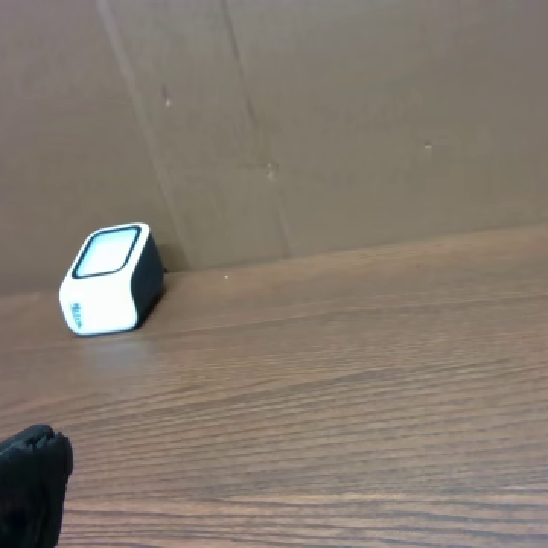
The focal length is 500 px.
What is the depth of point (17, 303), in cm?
71.3
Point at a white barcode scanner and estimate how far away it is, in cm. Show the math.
Position in the image: (111, 288)
Edges: (60, 288), (163, 271)
Size in the image = √((163 − 60)² + (288 − 271)²) = 104 px
Real size ≈ 11.8 cm
Depth = focal length × real size / size in the image = 500 × 11.8 / 104 = 56.7 cm
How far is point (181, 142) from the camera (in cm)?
61.4
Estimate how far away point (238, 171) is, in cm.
62.0
